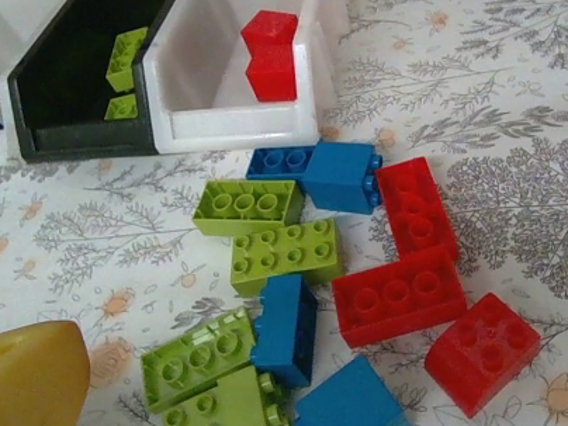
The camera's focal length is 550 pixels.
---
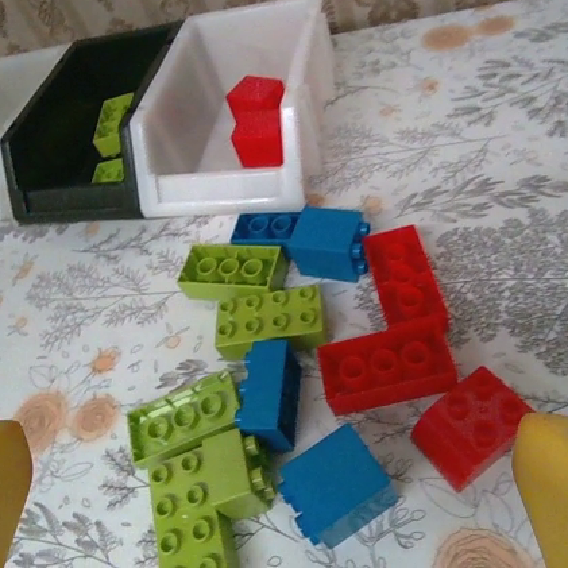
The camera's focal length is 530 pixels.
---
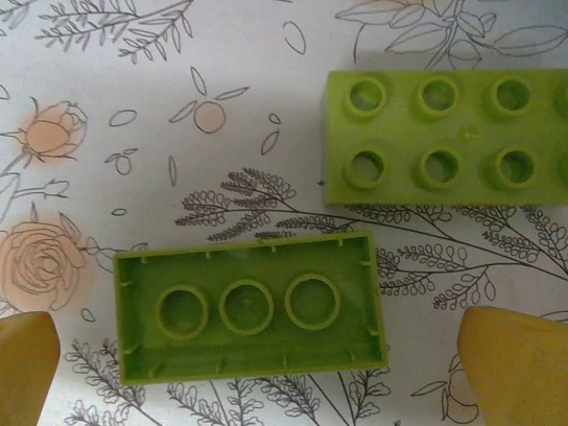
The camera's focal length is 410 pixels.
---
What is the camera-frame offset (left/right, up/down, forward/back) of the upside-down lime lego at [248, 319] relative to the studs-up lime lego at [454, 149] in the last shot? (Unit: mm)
left 45, down 42, forward 13
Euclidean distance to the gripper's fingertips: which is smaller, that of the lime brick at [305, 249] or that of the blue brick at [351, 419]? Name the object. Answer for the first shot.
blue brick
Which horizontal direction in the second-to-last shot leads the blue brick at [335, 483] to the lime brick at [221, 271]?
left
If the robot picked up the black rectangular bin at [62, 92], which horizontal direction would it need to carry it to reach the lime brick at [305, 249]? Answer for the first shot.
right
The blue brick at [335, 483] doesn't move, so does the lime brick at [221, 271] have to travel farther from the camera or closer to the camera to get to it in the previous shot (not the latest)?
closer
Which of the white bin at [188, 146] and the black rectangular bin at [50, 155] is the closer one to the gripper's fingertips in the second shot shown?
white bin
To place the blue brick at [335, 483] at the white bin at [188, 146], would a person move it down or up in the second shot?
up
